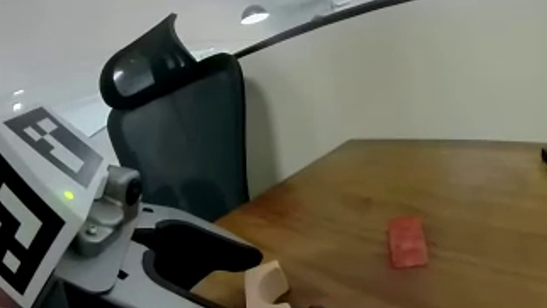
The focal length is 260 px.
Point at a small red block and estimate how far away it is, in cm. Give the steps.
Pixel: (406, 232)
Opposite edges: (404, 216), (410, 265)
Span in pixels = sqrt((410 - 404)**2 + (265 - 216)**2) = 49 px
Physical span ~ 4.2 cm
Distance from the camera = focal length * physical span / span in pixels = 260 * 4.2 / 49 = 22.3 cm
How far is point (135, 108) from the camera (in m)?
0.661
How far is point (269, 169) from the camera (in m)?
0.733
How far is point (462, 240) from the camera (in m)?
0.207
